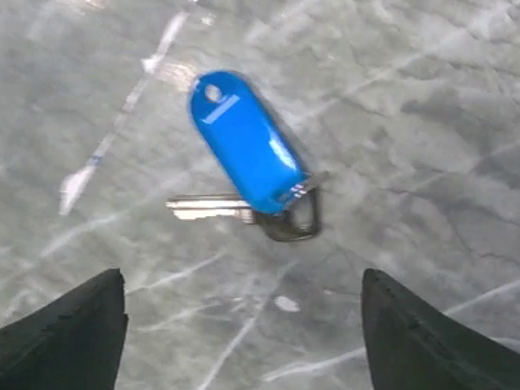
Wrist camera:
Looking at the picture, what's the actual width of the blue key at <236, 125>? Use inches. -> About 0.8 in
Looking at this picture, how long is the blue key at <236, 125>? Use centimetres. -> About 4.9 cm
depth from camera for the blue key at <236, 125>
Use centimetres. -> About 17.2 cm
